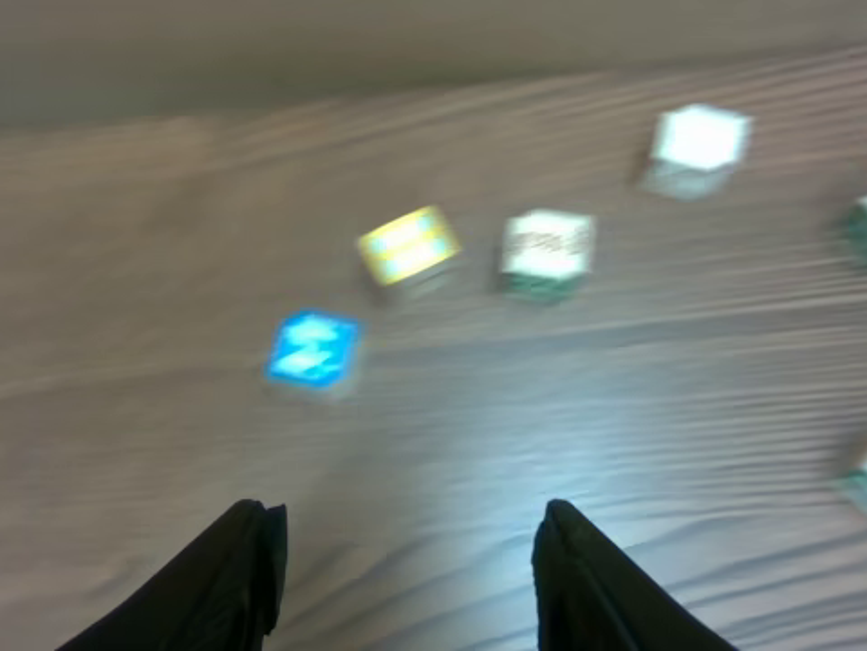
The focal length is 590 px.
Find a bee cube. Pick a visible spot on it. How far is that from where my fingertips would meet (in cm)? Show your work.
Where the fingertips would meet: at (382, 534), depth ≈ 9.5 cm
Bee cube: at (701, 134), depth ≈ 29.0 cm
Forward = object depth - fingertip depth = 29.0 - 9.5 = 19.5 cm
Right of the fingertips ≈ 15.7 cm
Down from the fingertips ≈ -12.9 cm
Distance = √(forward² + right² + down²) = √(19.5² + 15.7² + (-12.9)²) = 28.2 cm
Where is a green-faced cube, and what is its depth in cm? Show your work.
Position in the image: (550, 237)
Opposite edges: (540, 298), (553, 210)
Span in pixels = √((553 - 540)² + (298 - 210)²) = 89 px
Real span ≈ 4.3 cm
Depth = focal length × real span / span in pixels = 590 × 4.3 / 89 = 28.5 cm
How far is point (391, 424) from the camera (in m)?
0.279
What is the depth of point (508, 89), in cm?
34.8
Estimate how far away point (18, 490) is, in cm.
27.9
